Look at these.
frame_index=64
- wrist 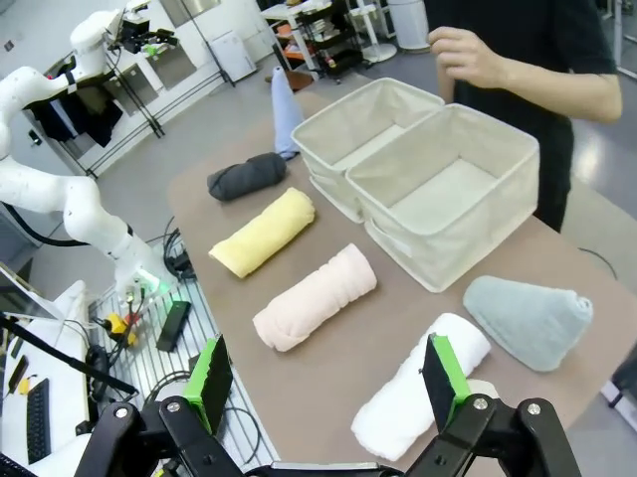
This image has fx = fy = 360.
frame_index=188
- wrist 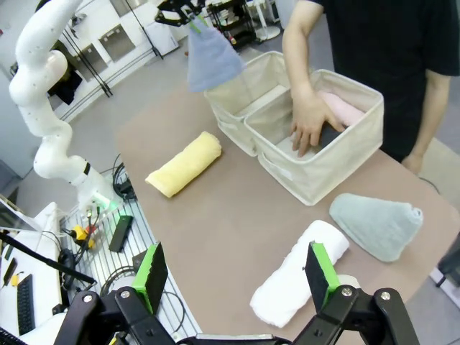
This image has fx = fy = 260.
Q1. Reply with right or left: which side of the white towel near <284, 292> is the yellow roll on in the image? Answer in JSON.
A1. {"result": "left"}

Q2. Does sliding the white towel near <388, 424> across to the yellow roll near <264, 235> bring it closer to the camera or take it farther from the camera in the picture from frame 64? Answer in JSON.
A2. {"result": "farther"}

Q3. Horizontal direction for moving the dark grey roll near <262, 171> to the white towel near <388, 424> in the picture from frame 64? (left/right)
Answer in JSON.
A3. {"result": "right"}

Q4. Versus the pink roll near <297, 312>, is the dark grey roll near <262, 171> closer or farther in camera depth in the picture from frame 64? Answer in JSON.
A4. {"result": "farther"}

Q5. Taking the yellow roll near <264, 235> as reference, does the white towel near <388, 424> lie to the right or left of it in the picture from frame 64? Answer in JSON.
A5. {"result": "right"}

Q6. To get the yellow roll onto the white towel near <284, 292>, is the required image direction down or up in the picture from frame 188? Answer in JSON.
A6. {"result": "down"}

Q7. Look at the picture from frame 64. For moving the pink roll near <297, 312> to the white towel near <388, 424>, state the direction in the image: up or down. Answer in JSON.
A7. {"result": "down"}

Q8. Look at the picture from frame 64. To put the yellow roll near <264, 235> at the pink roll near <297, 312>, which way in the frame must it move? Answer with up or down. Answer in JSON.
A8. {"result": "down"}

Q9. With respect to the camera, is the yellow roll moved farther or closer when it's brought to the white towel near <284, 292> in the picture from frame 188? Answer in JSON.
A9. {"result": "closer"}

